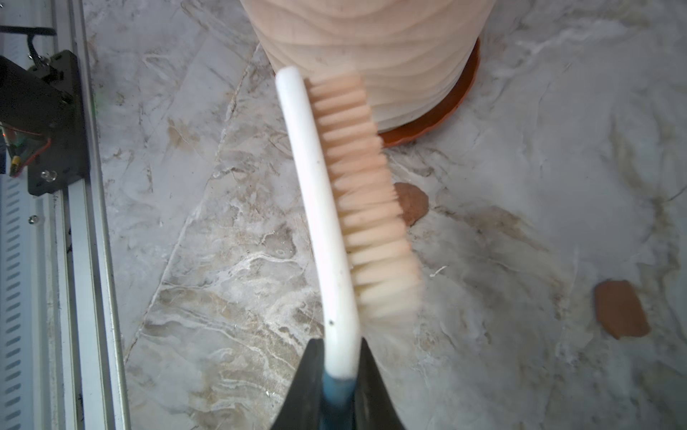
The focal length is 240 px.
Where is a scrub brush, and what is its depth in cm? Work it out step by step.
Location: (366, 262)
Endpoints: (313, 248), (405, 235)
Apparent size = sqrt((405 - 313)^2 + (248 - 235)^2) = 93 px
Actual size ≈ 2.9 cm
Distance from the camera = focal length * actual size / apparent size = 240 * 2.9 / 93 = 7.5 cm
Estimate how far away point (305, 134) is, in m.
0.074
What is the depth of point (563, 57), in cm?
25.2
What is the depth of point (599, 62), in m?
0.246
